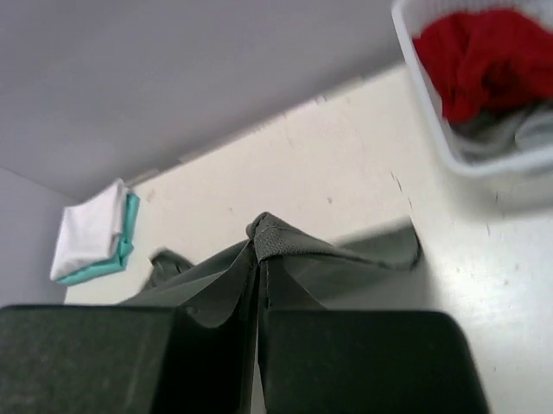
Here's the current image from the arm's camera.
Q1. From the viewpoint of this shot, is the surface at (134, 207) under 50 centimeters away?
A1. No.

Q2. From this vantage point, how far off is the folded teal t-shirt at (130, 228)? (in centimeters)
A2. 79.3 centimeters.

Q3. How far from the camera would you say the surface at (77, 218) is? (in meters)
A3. 0.860 meters.

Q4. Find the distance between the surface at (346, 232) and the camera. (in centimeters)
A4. 52.2 centimeters.

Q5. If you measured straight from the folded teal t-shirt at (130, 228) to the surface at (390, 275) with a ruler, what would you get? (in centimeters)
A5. 60.2 centimeters.

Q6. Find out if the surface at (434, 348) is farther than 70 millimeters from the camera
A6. No.

